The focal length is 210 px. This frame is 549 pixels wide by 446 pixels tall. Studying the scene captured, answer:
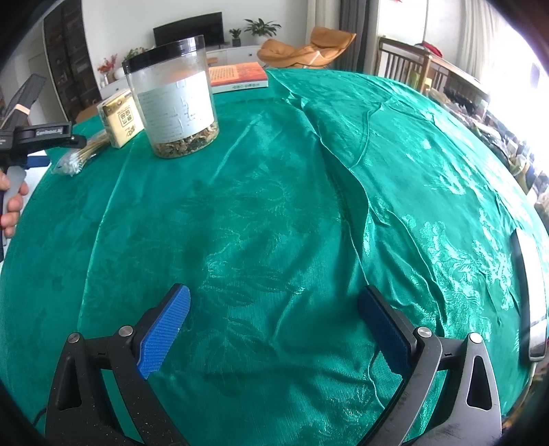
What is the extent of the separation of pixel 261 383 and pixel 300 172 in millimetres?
153

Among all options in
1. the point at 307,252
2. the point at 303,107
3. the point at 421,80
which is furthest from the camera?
the point at 421,80

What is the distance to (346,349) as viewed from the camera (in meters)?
0.091

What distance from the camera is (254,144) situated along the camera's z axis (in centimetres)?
19.6

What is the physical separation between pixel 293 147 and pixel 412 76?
207.3 centimetres

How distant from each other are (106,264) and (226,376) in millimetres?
118

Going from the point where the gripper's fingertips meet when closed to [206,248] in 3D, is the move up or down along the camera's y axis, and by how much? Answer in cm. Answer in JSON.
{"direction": "up", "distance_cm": 2.4}

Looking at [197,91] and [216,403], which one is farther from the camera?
[197,91]

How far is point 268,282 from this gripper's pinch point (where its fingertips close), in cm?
1.5

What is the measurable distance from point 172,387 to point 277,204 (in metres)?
0.136

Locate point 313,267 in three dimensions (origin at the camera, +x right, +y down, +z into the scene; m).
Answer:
(0.025, 0.023, 0.120)

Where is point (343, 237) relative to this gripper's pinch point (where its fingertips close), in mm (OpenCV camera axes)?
(46, -31, 1)

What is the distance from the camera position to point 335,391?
78 mm

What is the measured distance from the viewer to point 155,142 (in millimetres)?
179

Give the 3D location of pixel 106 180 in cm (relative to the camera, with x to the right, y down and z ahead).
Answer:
(-18.9, -5.5, 18.2)

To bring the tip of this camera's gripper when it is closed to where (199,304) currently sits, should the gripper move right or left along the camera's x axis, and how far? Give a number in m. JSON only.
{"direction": "left", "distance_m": 0.042}

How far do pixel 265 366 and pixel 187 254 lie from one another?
8.3 cm

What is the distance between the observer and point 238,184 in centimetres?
16.3

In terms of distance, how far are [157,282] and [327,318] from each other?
104 mm

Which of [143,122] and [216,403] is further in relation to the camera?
[143,122]

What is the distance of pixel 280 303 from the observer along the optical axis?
0.356ft

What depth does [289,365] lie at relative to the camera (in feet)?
0.291

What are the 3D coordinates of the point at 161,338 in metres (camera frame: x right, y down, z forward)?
(-0.047, 0.047, 0.072)

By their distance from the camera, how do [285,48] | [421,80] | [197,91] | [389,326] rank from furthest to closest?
1. [285,48]
2. [421,80]
3. [197,91]
4. [389,326]

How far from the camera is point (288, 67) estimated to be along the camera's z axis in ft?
4.509

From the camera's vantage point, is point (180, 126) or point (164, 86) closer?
point (164, 86)

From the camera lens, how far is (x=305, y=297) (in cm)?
11.0
